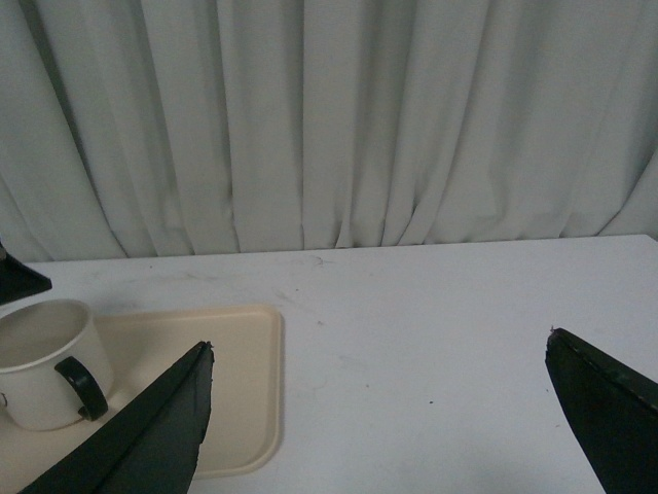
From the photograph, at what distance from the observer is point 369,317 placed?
1.670ft

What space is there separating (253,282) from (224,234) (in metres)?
0.092

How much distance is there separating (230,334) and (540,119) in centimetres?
47.9

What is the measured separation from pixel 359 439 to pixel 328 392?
0.196 ft

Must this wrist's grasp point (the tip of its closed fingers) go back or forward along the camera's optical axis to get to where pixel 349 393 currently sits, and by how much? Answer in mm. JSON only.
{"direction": "forward", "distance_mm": 310}

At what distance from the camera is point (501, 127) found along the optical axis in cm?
54.5

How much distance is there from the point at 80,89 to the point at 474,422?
0.577m

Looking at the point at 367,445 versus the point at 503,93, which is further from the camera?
the point at 503,93

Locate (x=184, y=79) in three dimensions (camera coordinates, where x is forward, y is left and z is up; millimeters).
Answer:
(470, 168, 199)

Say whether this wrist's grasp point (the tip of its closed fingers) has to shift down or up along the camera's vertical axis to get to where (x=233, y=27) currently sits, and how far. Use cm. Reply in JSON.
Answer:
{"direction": "up", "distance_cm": 26.5}

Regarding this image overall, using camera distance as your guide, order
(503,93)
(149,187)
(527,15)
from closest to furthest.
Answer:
1. (527,15)
2. (503,93)
3. (149,187)

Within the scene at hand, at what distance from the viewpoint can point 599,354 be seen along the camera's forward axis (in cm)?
8.2

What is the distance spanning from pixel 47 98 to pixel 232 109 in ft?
0.732

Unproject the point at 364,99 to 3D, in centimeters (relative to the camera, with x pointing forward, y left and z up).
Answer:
(51.0, -4.3, 19.0)

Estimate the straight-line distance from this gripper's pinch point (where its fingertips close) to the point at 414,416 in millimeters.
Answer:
324

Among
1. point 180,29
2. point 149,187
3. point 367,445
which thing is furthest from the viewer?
point 149,187

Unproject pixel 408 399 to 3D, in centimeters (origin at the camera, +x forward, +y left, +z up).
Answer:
(40.3, -7.8, -14.6)

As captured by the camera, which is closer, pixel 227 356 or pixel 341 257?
pixel 227 356

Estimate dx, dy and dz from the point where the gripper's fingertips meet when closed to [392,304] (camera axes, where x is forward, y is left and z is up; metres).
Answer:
(0.432, -0.073, -0.045)

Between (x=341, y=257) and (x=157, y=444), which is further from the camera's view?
(x=341, y=257)

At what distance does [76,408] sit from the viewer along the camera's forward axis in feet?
1.221

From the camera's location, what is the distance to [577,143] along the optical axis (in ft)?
1.818

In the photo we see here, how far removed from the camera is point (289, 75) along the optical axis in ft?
1.595

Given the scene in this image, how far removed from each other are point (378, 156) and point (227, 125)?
7.96 inches

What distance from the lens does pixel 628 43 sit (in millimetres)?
480

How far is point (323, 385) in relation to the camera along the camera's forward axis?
1.377 feet

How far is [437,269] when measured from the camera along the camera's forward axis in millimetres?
597
